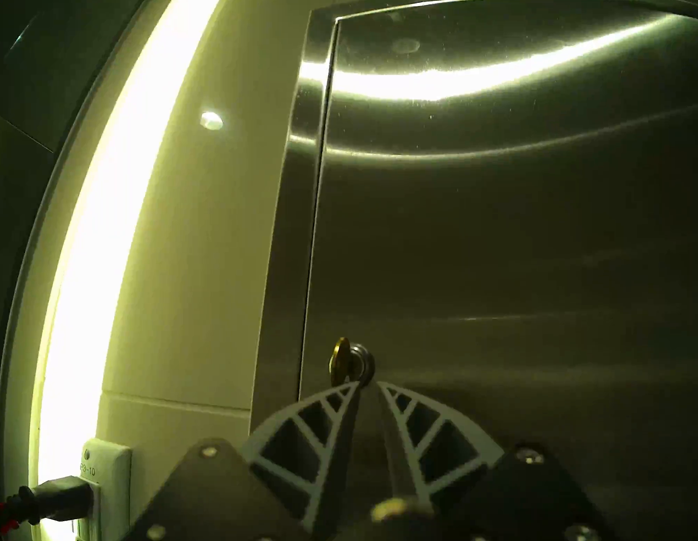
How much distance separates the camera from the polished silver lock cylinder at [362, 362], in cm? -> 15.9
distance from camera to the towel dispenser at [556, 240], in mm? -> 152
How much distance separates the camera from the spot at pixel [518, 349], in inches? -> 5.6
